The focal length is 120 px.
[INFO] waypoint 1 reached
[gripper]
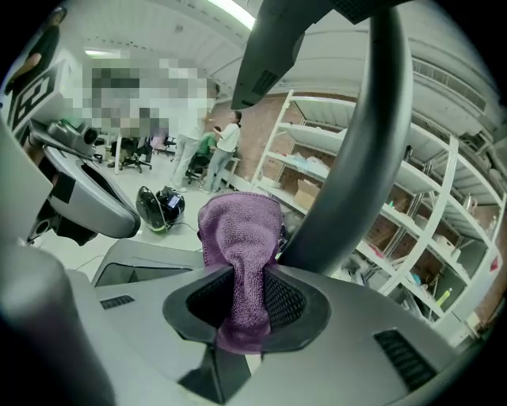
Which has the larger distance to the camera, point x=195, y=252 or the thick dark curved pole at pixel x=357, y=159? point x=195, y=252
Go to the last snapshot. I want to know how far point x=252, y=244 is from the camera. 0.10 meters
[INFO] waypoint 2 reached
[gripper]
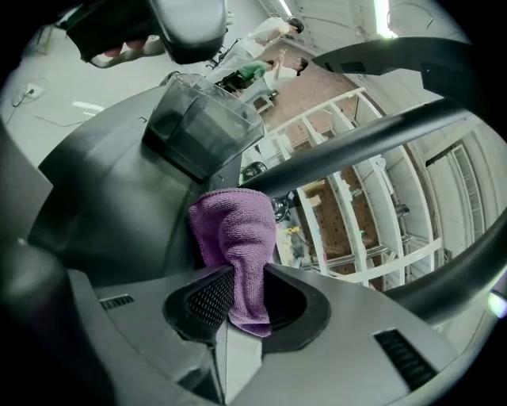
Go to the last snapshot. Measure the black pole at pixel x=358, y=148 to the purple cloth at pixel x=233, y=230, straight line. 0.19 meters
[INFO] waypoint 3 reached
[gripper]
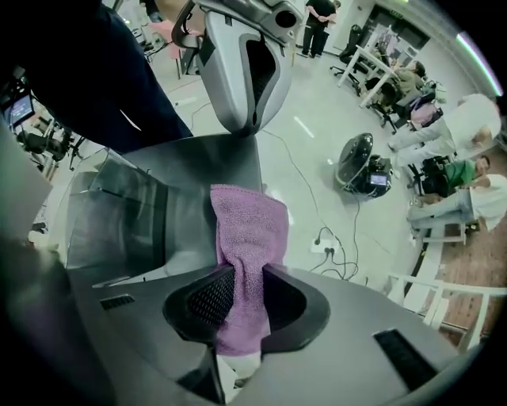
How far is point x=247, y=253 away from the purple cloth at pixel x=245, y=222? 0.03 meters
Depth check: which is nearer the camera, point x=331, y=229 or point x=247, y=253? point x=247, y=253
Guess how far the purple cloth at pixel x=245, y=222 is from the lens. 0.10 meters
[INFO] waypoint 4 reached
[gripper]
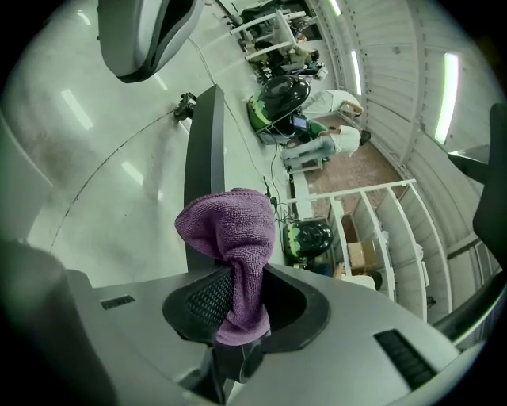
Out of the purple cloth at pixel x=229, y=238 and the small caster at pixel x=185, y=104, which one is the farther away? the small caster
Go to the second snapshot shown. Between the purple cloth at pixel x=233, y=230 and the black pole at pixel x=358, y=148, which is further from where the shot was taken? the black pole
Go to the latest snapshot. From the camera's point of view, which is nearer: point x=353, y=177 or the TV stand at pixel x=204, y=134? the TV stand at pixel x=204, y=134
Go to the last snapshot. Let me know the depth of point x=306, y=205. 2.20 meters
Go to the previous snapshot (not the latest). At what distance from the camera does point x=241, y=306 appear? 0.08 meters
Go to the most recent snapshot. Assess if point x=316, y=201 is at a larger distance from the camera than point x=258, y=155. yes
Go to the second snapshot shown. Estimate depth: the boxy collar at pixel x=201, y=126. 0.10 meters
